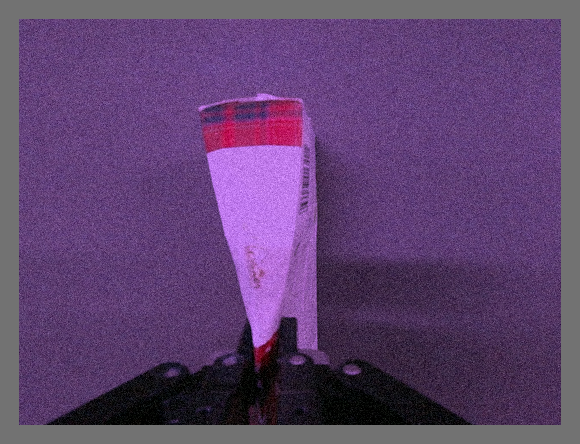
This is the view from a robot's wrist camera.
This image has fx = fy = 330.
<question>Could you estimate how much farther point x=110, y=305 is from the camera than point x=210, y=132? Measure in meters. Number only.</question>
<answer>0.114</answer>
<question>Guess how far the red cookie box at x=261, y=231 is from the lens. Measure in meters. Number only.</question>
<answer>0.128</answer>
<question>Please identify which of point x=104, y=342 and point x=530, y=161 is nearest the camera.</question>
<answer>point x=530, y=161</answer>
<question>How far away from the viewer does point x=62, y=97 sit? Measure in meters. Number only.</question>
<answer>0.229</answer>
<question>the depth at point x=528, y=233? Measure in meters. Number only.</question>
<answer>0.218</answer>
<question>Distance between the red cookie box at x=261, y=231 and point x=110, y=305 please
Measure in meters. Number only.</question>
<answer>0.177</answer>
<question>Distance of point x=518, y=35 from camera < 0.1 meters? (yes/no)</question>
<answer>No</answer>
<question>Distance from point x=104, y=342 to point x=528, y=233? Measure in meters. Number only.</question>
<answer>0.309</answer>
